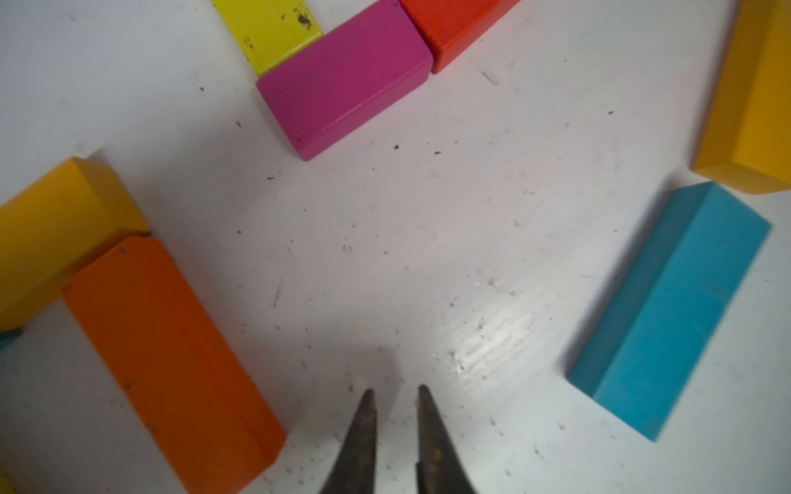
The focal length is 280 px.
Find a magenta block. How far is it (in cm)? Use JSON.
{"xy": [328, 89], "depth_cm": 9.9}
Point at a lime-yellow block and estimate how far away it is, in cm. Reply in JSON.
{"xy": [273, 28], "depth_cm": 10.1}
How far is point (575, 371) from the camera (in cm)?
11.1
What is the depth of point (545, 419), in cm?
11.2
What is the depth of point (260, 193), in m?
0.111
